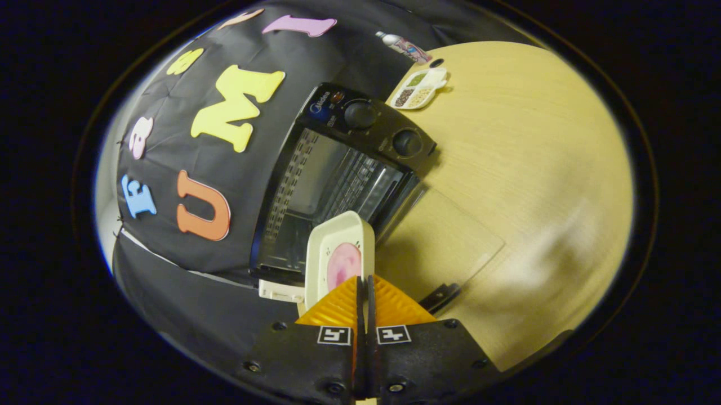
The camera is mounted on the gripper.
Between the spot at (274, 153) and the spot at (357, 127), what's closest to the camera? -> spot at (357, 127)
What's the distance to the spot at (290, 159) from the camera position? Use centimetres. Just the number. -> 19.6
depth from camera for the spot at (365, 124)
Use centimetres. Just the number. -> 18.4
Could you estimate how far the spot at (426, 167) is from the camera? Use centimetres. Just the number. -> 26.6
How far from the camera would you say the spot at (424, 240) is? Use centimetres. Just the number. -> 23.7
From this vantage point, how far off is the spot at (288, 297)? Use centimetres. Just the number. -> 52.6
